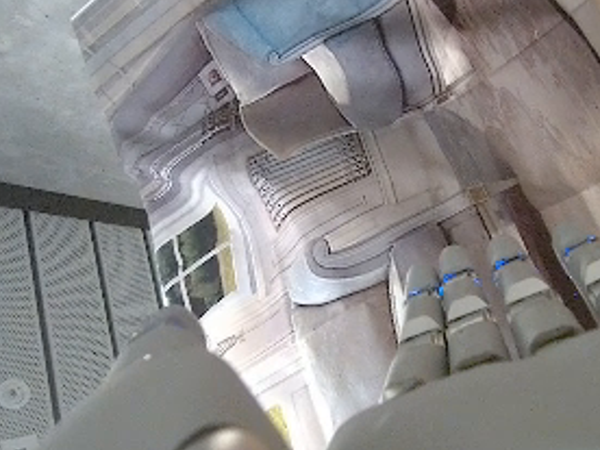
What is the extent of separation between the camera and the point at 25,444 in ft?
4.423

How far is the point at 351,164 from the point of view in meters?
0.734

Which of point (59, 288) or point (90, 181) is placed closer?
point (59, 288)

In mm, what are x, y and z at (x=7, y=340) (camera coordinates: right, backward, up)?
(-758, -1453, -290)

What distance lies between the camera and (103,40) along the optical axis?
44.08 inches

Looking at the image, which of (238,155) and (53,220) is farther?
(53,220)

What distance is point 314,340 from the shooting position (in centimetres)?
68.2

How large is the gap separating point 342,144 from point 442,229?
0.745ft

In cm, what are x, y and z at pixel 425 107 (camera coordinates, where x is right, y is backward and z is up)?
(20.0, -74.6, 17.0)

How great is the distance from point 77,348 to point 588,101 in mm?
1498

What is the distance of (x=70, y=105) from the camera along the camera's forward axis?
148.6 cm

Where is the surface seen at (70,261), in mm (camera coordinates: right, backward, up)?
(-704, -1703, -115)

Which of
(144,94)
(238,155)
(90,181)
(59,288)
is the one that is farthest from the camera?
(90,181)

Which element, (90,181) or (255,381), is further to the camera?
(90,181)

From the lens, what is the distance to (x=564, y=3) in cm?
64.8

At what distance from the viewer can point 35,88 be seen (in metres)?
1.404

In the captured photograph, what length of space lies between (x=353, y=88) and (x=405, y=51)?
0.105 m

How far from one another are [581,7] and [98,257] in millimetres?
1608

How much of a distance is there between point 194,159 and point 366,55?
350 millimetres

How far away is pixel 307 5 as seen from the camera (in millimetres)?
817

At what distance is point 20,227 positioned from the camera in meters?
1.650

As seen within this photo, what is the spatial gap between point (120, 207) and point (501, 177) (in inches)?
63.09

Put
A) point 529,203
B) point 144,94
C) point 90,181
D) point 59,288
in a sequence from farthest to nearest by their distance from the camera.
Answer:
1. point 90,181
2. point 59,288
3. point 144,94
4. point 529,203
